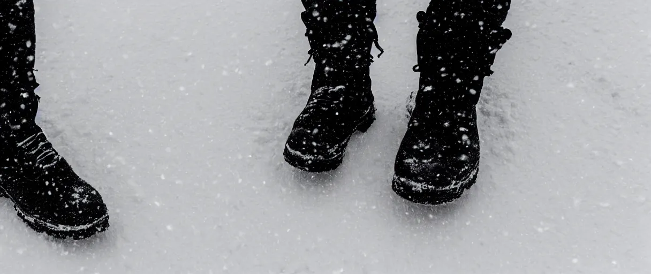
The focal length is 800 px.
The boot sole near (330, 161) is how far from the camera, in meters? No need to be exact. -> approx. 1.19 meters
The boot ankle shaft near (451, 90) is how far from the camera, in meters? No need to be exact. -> approx. 1.15 meters
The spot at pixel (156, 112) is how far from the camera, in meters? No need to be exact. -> approx. 1.34 meters
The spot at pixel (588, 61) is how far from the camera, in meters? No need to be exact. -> approx. 1.41 meters
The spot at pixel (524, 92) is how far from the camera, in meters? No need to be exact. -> approx. 1.36 meters
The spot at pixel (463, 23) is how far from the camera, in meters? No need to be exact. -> approx. 1.12 meters
